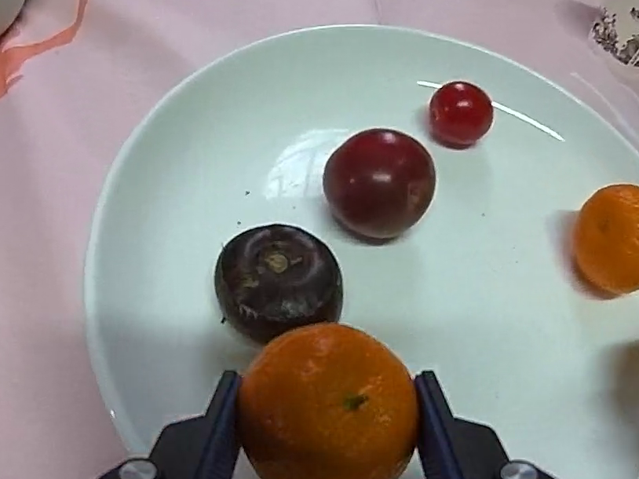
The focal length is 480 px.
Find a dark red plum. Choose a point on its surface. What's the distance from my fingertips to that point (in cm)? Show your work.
Where the fingertips would meet: at (325, 384), depth ≈ 13.1 cm
Dark red plum: at (378, 185), depth ≈ 16.4 cm
Forward = object depth − fingertip depth = 16.4 − 13.1 = 3.3 cm
Right of the fingertips ≈ 1.8 cm
Down from the fingertips ≈ -6.0 cm
Total distance = √(forward² + right² + down²) = √(3.3² + 1.8² + (-6.0)²) = 7.1 cm
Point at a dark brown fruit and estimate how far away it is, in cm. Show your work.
Pixel: (279, 283)
Edges: (218, 299), (336, 260)
Span in pixels = √((336 − 218)² + (299 − 260)²) = 124 px
True span ≈ 4.0 cm
Depth = focal length × true span / span in pixels = 480 × 4.0 / 124 = 15.5 cm
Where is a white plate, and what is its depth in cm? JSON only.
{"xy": [484, 327], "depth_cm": 17.7}
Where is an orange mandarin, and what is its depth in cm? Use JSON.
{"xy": [330, 413], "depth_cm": 9.7}
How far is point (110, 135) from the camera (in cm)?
20.0
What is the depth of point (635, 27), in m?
0.276
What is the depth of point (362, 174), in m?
0.164
